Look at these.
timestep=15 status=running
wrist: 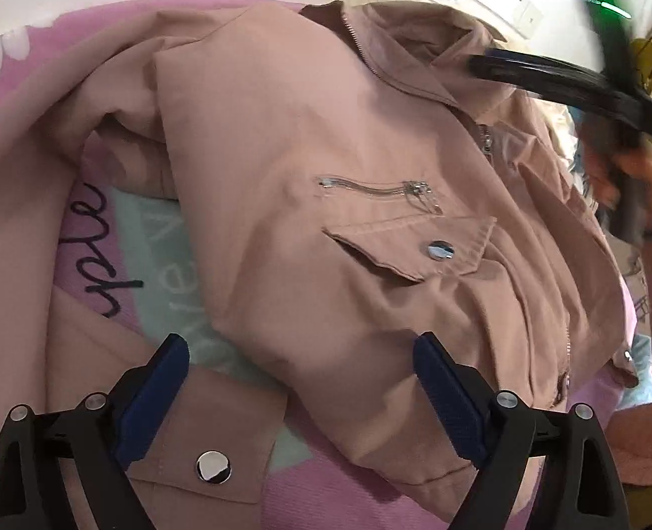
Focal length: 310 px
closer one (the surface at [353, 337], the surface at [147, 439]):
The surface at [147, 439].
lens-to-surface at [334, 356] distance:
112 mm.
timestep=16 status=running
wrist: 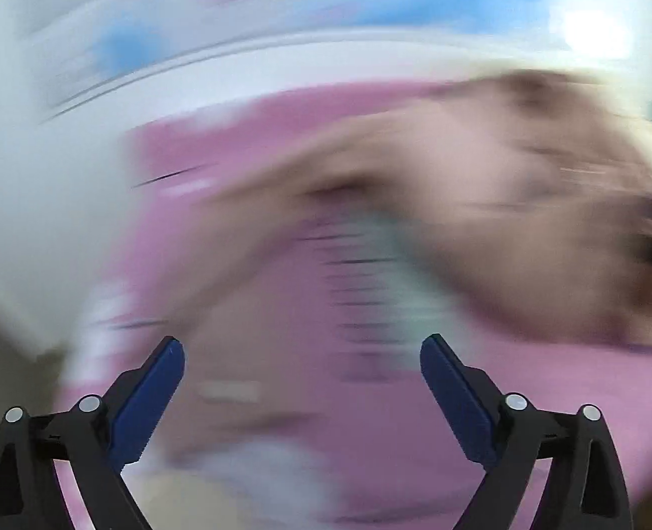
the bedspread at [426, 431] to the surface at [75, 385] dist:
273 mm.
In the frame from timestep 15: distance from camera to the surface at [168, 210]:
158 mm.
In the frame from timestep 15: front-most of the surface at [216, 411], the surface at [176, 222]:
The surface at [216, 411].
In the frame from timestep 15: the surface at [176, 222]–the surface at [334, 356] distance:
113 mm.
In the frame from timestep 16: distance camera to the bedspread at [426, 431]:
167 mm.
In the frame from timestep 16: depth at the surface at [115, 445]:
56 mm.
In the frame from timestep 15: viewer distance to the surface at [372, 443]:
108 mm.
